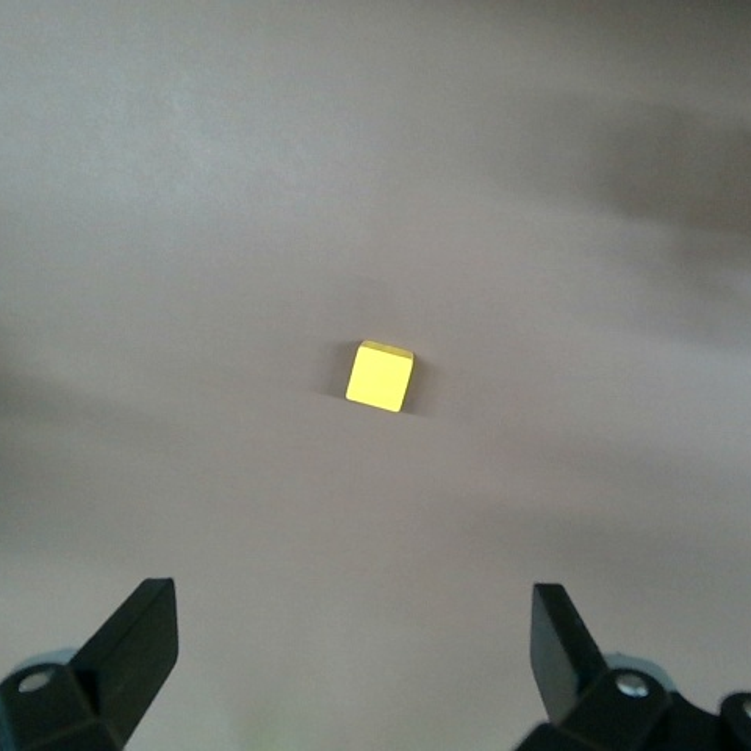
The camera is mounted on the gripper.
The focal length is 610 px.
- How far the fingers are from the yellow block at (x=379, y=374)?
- 37.6 cm
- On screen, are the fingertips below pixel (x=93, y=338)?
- yes
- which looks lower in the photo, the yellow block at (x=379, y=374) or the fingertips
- the fingertips
